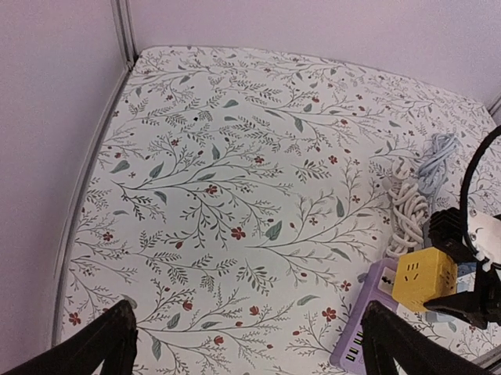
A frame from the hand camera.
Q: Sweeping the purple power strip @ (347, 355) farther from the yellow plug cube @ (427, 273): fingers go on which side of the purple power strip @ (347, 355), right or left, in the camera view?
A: right
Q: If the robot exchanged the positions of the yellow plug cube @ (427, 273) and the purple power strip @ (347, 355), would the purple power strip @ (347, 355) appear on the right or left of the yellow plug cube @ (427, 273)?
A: right
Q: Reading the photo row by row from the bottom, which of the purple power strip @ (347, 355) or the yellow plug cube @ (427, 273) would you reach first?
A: the purple power strip
